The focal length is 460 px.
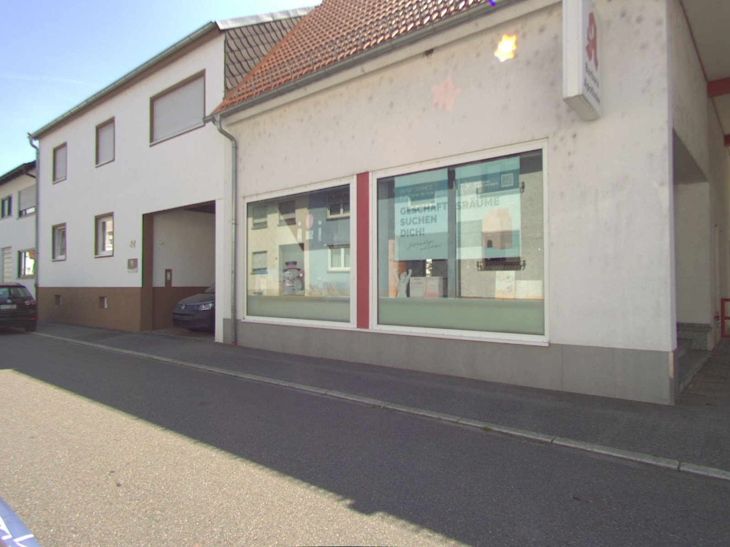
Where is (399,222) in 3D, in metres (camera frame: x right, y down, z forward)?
(0.59, -0.84, 7.73)

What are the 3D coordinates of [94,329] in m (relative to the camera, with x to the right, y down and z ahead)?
(-8.98, 1.80, 14.77)

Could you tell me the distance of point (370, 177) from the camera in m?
8.00

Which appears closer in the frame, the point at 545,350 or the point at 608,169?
the point at 608,169

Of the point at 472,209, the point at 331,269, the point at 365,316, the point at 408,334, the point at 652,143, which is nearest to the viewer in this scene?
the point at 652,143

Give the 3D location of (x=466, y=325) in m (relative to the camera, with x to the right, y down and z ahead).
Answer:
(1.55, 0.77, 6.98)

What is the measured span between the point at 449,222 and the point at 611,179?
2287mm

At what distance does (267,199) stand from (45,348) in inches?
272

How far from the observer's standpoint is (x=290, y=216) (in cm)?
1129

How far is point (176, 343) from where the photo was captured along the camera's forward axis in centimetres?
1094

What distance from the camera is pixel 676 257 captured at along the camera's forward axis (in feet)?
17.4

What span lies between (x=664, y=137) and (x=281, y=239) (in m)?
7.34

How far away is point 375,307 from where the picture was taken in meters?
7.94

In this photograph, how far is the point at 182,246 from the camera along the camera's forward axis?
14138mm

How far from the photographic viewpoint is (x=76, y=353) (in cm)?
1016

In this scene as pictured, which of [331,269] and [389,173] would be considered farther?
[331,269]

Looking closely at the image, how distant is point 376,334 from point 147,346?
20.5ft

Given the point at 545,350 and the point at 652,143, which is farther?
the point at 545,350

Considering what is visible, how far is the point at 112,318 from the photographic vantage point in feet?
45.7

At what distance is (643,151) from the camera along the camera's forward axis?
554cm

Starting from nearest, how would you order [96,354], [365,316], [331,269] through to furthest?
[365,316], [331,269], [96,354]

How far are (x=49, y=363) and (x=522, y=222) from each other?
9.04 metres

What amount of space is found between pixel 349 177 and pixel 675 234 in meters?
5.04
